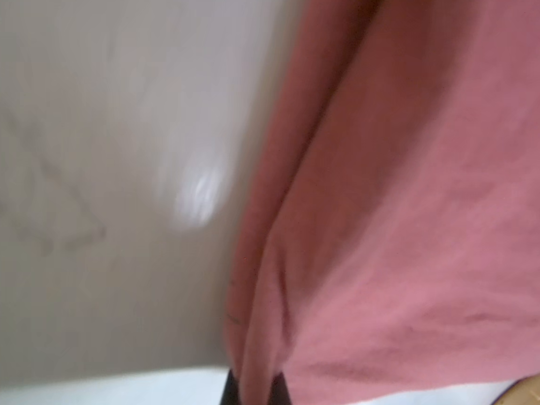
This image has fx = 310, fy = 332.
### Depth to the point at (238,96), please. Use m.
Roughly 0.056m from the viewpoint.

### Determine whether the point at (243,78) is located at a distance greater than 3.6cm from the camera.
yes

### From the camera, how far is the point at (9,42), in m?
About 0.041m from the camera.

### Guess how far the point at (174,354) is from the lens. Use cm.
Looks like 9.1cm.

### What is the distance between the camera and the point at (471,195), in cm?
Approximately 7.3cm.

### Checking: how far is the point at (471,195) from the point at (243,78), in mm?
About 56mm apart.

